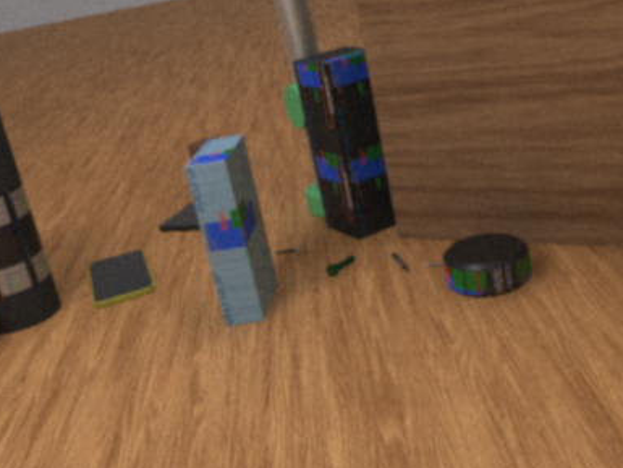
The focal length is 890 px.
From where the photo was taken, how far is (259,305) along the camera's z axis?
898mm

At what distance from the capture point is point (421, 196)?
994mm

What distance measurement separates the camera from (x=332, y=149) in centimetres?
103.7

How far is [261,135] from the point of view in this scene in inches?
65.33

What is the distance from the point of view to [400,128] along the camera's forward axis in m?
0.97

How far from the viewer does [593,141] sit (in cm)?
85.8

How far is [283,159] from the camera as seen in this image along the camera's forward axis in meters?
1.47

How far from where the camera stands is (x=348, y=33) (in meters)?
2.68

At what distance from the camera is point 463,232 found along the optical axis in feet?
3.22
